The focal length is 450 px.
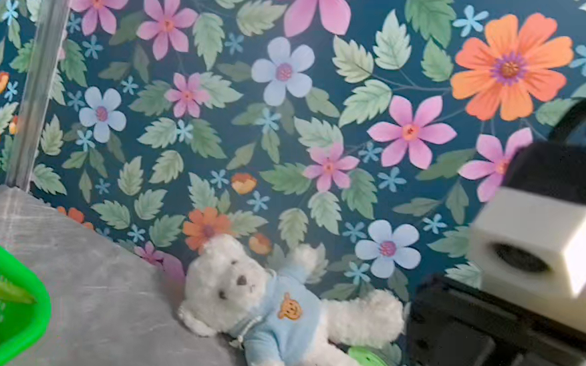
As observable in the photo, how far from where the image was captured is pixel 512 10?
2.274 feet

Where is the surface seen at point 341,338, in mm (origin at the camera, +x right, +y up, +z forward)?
(65, -218, 708)

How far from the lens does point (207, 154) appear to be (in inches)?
29.39

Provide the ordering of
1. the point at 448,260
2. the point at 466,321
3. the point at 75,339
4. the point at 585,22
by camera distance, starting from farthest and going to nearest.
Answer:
the point at 448,260
the point at 585,22
the point at 75,339
the point at 466,321

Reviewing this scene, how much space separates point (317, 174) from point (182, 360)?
34.2 centimetres

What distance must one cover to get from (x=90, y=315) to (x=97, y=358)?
72 millimetres

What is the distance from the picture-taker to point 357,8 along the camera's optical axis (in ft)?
2.266

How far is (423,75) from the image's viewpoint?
2.342 feet

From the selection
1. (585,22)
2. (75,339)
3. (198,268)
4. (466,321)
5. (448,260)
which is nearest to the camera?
(466,321)

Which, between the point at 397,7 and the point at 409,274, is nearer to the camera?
the point at 397,7

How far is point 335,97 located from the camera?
2.367 ft

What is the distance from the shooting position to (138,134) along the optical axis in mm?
740

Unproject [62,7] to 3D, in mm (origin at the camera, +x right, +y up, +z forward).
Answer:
(-367, 271, 673)

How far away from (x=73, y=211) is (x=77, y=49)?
280 millimetres

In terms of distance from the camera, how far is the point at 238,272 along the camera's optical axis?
0.637 m

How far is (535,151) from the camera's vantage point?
208 millimetres

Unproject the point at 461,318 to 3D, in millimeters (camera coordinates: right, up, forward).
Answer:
(74, -62, 246)

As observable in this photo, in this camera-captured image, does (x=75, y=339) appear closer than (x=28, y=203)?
Yes

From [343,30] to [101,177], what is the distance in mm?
445

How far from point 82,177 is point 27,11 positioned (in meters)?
0.277

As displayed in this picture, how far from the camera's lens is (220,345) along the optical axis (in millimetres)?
637

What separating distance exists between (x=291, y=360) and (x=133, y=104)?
45.3cm

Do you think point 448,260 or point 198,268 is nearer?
point 198,268
